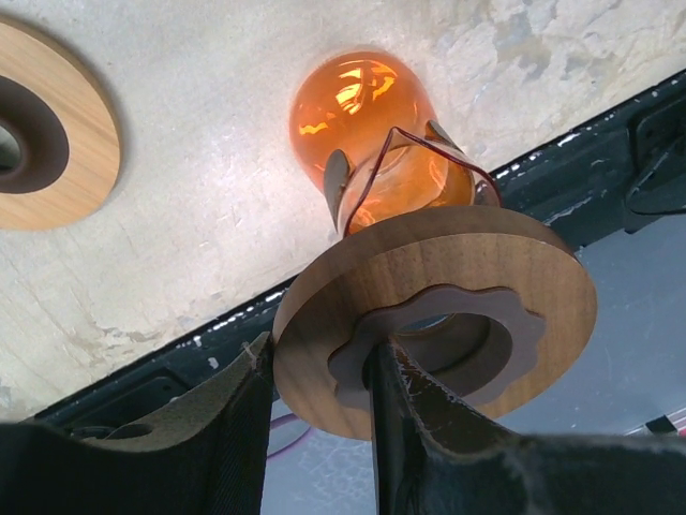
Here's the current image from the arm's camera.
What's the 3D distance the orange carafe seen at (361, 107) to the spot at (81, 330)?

About 26.6 centimeters.

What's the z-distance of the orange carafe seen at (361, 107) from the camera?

Roughly 28.5 centimeters.

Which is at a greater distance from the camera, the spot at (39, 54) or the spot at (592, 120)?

The more distant is the spot at (592, 120).

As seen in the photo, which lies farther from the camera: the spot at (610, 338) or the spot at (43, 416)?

the spot at (610, 338)

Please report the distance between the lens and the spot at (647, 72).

The camera is 31.5 centimeters from the spot at (647, 72).

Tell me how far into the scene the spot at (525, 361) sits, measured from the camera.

14.3 centimeters or so.

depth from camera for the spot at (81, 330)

Looks like 35.4 centimeters.

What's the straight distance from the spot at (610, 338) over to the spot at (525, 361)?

Around 41.8 centimeters.

